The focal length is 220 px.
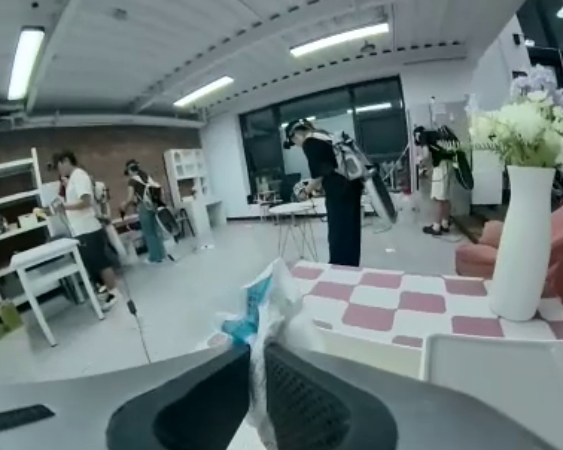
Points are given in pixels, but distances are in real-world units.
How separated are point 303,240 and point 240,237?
1.31m

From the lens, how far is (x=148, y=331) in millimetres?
1526

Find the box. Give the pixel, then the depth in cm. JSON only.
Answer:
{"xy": [367, 344], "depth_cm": 22.8}

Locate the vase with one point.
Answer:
(520, 246)

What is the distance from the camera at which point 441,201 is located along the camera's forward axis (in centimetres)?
297.7

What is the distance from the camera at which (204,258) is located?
3186 mm

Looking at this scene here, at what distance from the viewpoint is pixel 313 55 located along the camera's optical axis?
11.215 ft

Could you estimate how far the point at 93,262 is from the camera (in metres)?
1.76

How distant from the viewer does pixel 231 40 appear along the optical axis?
2.53m

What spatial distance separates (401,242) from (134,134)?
17.240 ft

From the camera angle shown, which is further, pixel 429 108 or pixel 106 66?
pixel 429 108

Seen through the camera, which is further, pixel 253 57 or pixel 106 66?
pixel 253 57

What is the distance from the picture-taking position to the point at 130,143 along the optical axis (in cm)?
390.0

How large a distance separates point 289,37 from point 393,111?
2.31 m

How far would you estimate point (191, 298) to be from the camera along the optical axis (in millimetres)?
2025

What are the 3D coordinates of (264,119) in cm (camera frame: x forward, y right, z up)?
(498.1, -36.7, 244.8)

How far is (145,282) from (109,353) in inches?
54.17

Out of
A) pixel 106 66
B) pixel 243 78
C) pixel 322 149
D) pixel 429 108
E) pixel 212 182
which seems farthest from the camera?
pixel 212 182

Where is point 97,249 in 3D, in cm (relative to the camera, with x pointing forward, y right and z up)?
(179.9, -181.3, -22.9)
